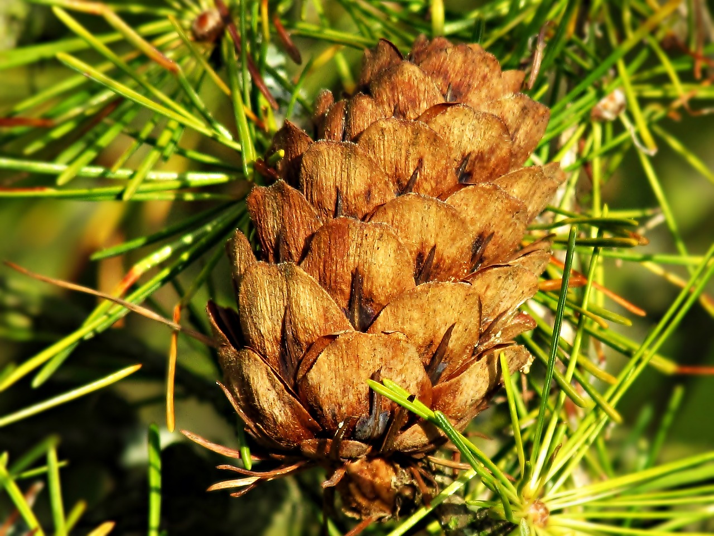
Distance between the brown pine cone at <387, 267> and the orange dried needle at <172, 372> please
[A] 0.04 meters [B] 0.02 meters [C] 0.06 meters [D] 0.09 meters
=> [B] 0.02 meters
Is the orange dried needle at <172, 372> nearer than 0.05 meters to the camera or not?
[A] No [B] Yes
=> [A] No
Give the depth of the brown pine cone at <387, 267> relative to the camera.
[A] 0.07 meters [B] 0.04 meters
=> [A] 0.07 meters
Estimate the distance from the camera to the surface at <443, 224>.
[A] 0.04 meters [B] 0.16 meters [C] 0.08 meters
=> [C] 0.08 meters
How far does the surface at <240, 362> lie from the point of view of this shot?
[A] 0.04 meters [B] 0.08 meters
=> [B] 0.08 meters
how far between the surface at <294, 281> and the surface at <443, 224>
[metres] Round it.
=> 0.01 meters
